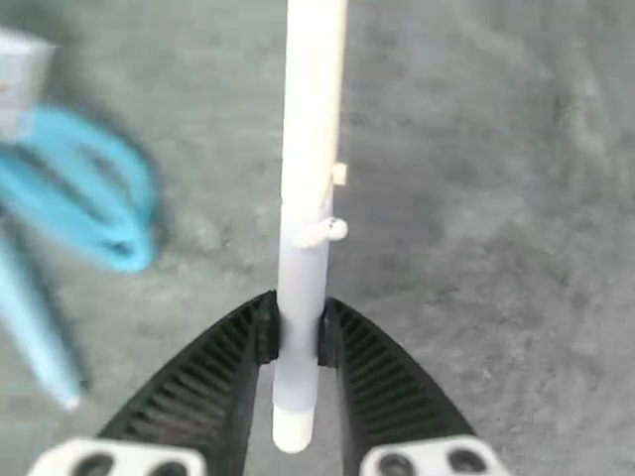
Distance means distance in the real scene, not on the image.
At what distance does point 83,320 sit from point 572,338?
0.192 metres

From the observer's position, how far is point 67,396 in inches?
7.06

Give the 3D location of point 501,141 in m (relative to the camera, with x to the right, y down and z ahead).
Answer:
(0.061, -0.034, 0.156)

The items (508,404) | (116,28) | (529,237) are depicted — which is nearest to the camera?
(116,28)

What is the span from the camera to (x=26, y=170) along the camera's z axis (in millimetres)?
151

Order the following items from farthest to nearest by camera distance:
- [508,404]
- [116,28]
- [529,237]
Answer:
[508,404] → [529,237] → [116,28]

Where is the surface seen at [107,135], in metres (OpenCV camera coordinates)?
(-0.073, -0.034, 0.149)

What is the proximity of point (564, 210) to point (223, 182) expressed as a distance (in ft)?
0.406

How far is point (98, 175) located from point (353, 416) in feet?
0.387

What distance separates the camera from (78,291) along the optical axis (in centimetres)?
16.8

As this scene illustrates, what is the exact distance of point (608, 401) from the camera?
0.622 feet

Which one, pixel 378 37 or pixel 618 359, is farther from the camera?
pixel 618 359

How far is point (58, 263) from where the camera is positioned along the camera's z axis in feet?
0.538

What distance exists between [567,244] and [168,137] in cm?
14.9

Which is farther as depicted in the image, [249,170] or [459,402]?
[459,402]

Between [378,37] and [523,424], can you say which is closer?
[378,37]

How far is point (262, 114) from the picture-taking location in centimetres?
15.1

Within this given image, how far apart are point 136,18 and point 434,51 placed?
0.095m

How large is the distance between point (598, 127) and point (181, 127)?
0.144 metres

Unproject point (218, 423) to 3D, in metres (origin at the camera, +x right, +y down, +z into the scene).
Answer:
(-0.020, 0.035, 0.084)

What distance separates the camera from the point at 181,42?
0.471ft

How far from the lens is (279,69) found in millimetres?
147

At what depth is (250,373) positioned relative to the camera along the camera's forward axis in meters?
0.104
